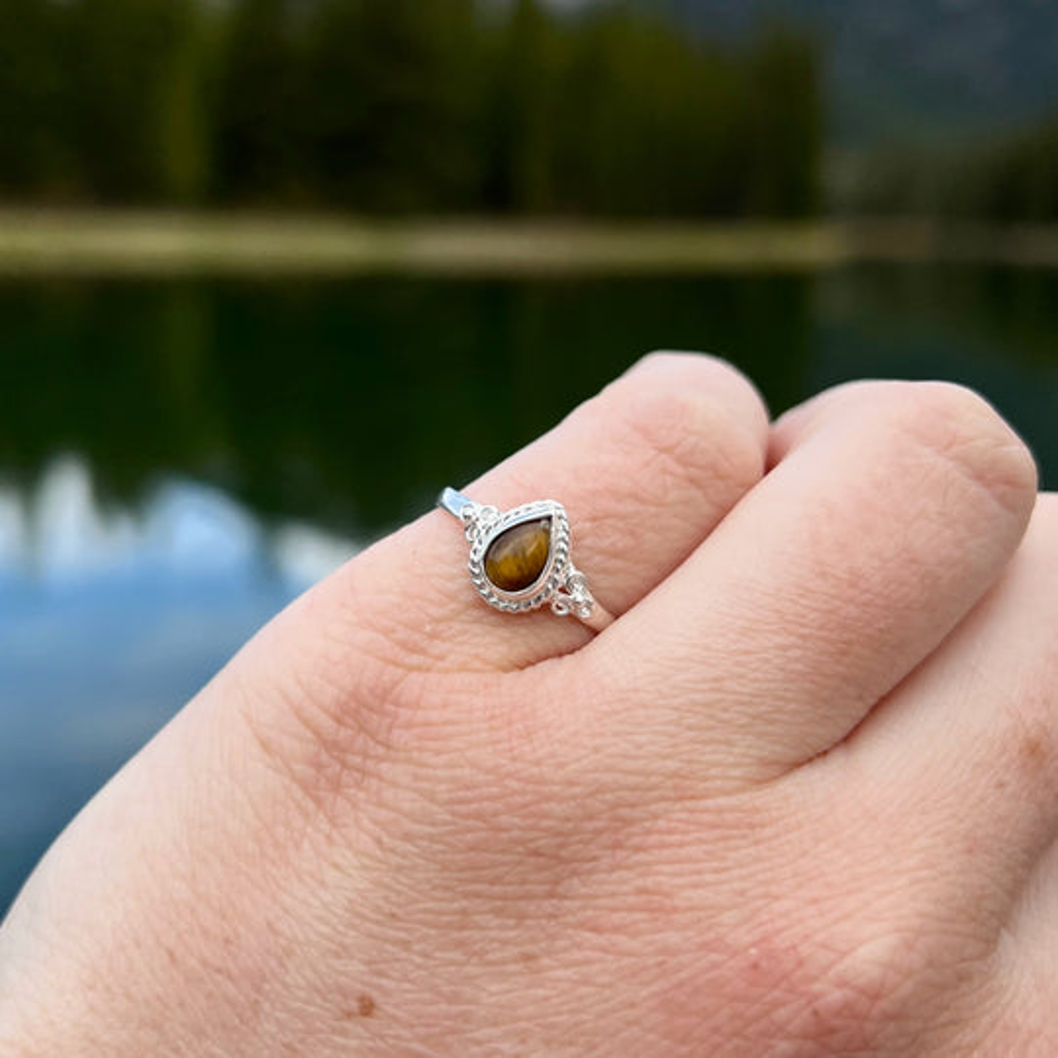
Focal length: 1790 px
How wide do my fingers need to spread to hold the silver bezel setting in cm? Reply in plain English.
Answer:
About 1.0 cm, judging by the image.
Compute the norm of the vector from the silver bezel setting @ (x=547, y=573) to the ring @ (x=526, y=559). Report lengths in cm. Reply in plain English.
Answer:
My estimate is 0.3 cm.
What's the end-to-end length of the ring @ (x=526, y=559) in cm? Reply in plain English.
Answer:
About 1.9 cm, I think.
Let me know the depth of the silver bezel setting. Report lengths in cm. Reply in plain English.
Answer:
About 15.9 cm.
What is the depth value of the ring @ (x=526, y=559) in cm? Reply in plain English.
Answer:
The ring @ (x=526, y=559) sits about 15.7 cm away.
